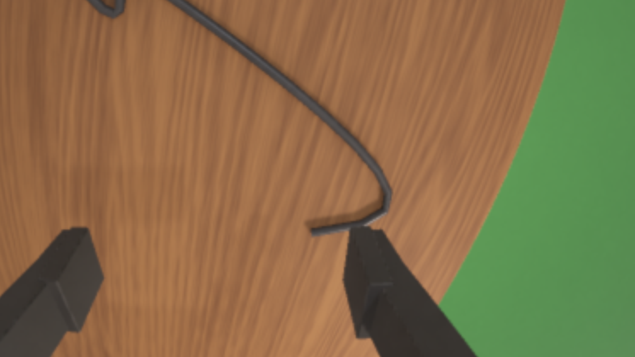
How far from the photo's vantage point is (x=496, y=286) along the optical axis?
1421 millimetres

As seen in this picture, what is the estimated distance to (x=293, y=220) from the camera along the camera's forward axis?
212 millimetres

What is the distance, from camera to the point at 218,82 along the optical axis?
0.569 ft

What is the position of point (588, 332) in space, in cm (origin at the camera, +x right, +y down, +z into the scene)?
(163.1, 88.8, 176.7)

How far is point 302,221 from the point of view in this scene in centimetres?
21.3

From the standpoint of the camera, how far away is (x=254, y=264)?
22.3 cm

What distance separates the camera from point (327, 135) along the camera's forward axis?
19.2cm

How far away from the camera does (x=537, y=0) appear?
6.77 inches

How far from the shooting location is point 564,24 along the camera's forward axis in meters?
0.98

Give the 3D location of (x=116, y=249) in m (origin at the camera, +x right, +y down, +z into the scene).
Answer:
(-0.121, 0.043, 0.207)

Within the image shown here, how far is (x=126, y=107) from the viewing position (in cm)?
17.2

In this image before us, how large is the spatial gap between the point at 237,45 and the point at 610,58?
1.44 metres

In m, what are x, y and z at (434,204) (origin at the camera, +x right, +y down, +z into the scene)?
(0.069, 0.015, 0.219)
